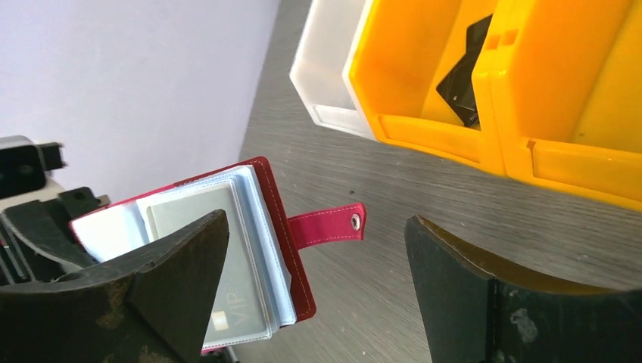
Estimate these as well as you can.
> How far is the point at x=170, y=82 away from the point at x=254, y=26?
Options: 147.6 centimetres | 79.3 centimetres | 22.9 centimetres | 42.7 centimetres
22.9 centimetres
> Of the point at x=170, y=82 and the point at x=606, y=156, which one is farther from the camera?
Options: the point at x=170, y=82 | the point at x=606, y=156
the point at x=170, y=82
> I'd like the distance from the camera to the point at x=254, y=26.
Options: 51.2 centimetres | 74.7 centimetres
74.7 centimetres
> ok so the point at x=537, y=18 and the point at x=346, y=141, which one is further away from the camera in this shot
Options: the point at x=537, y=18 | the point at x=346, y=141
the point at x=346, y=141
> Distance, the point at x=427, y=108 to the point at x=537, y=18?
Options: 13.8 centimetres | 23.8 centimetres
13.8 centimetres
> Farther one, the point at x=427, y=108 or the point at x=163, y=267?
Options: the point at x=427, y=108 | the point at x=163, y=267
the point at x=427, y=108
